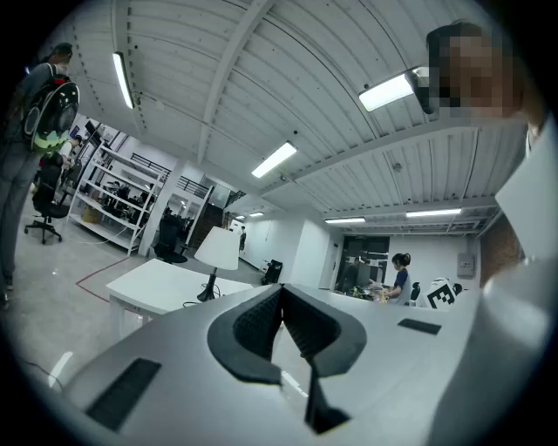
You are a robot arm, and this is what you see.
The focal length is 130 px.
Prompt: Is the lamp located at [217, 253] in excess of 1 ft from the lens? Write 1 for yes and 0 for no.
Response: 1

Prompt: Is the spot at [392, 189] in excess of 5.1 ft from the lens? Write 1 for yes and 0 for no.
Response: 1

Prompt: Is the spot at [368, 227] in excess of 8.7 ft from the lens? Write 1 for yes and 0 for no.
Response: 1

